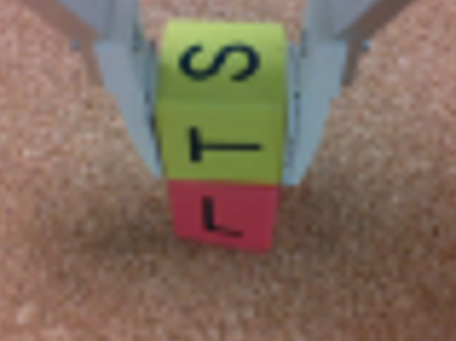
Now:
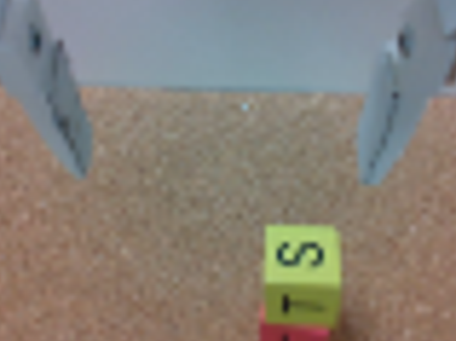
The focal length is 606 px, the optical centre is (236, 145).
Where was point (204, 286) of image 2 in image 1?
[101, 147]
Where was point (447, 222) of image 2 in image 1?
[452, 50]
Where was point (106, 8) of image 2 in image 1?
out of view
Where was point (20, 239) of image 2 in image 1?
out of view
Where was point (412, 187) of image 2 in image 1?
[403, 10]
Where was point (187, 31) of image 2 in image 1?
out of view
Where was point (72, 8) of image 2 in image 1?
out of view
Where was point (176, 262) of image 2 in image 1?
[61, 118]
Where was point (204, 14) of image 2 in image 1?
out of view
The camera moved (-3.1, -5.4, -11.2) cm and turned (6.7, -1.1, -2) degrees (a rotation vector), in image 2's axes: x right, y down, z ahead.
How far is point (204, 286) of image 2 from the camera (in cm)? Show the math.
Same point in image 1: (101, 147)
Lens distortion: small
Corrected for the turn = (101, 147) rotated by (-6.7, 1.1, 2) degrees = (111, 214)
Parallax in x = 111 − 204 = -93 px
Pixels from centre = 111 − 236 = -125 px
Depth = (focal length × move right − pixels from centre × move ahead) / parallax = (606 × (-3.1) − (-125) × (-11.2)) / (-93) = (-1878.6 − 1400) / (-93) = -3278.6 / (-93) = 35.3 cm
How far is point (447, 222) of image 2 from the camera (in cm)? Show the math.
Same point in image 1: (452, 50)
Lens distortion: small
Corrected for the turn = (452, 50) rotated by (-6.7, 1.1, 2) degrees = (465, 129)
Parallax in y = 129 − 222 = -93 px
Pixels from centre = 129 − 145 = -16 px
Depth = (focal length × move down − pixels from centre × move ahead) / parallax = (606 × (-5.4) − (-16) × (-11.2)) / (-93) = (-3272.4 − 179.2) / (-93) = -3451.6 / (-93) = 37.1 cm
